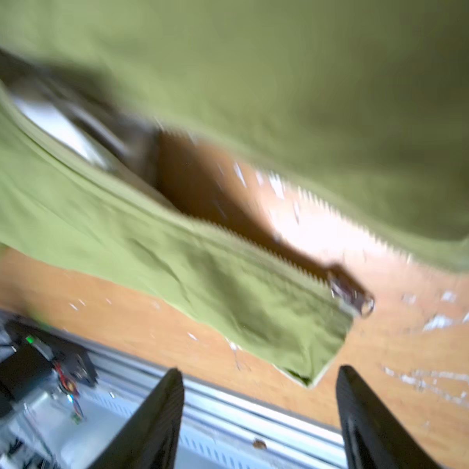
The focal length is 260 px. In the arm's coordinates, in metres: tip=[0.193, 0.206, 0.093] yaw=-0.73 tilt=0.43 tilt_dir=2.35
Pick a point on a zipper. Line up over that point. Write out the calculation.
Zipper: at (323, 282)
Where the gripper would land: (311, 257)
Offset right in the picture: about 0.011 m
Offset up in the picture: about -0.013 m
Picture right, in the arm's axes = (cos(yaw), sin(yaw)) = (cos(-0.73), sin(-0.73)) = (0.745, -0.667)
Picture up, in the arm's axes = (-sin(yaw), cos(yaw)) = (0.667, 0.745)
Move = offset right * picture right + offset up * picture up = 0.011 * (0.745, -0.667) + (-0.013) * (0.667, 0.745) = (0.000, -0.017) m
Goal = tip + move = (0.193, 0.206) + (0.000, -0.017) = (0.193, 0.189) m
Length of the move = sqrt(0.000^2 + (-0.017)^2) = 0.017 m
Lined up before moving (within 0.02 m)? 0.017 < 0.02, so yes
